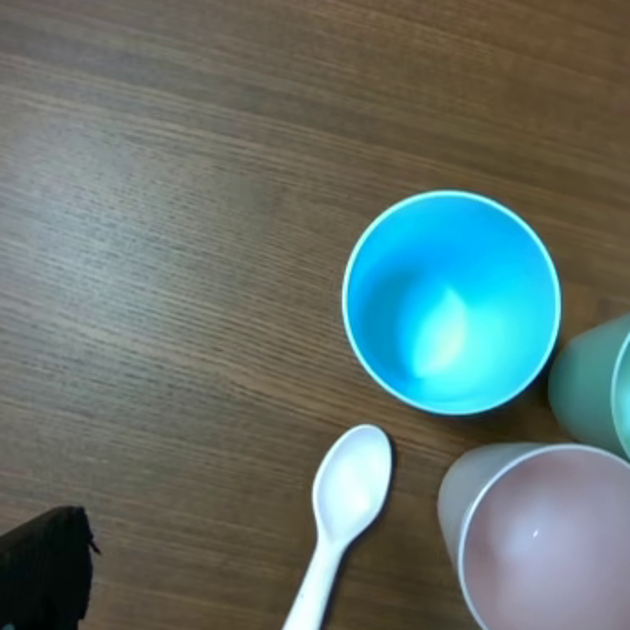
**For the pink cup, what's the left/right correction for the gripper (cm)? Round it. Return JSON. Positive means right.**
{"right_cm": 8}

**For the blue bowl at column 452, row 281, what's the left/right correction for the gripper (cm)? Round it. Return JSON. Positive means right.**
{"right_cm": 4}

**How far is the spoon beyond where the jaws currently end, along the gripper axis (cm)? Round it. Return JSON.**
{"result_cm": 14}

